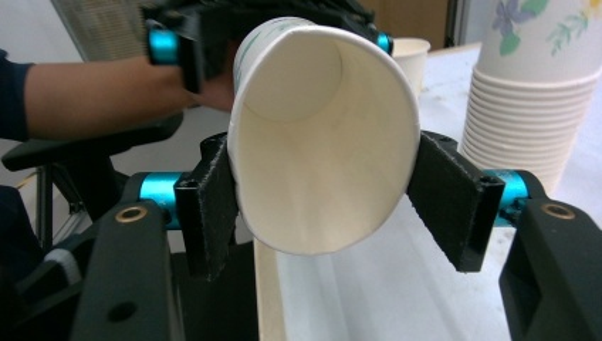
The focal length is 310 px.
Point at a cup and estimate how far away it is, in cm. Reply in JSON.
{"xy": [324, 131], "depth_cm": 15.7}
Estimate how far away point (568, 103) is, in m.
0.188
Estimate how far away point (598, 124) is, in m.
0.303
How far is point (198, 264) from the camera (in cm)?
8.0
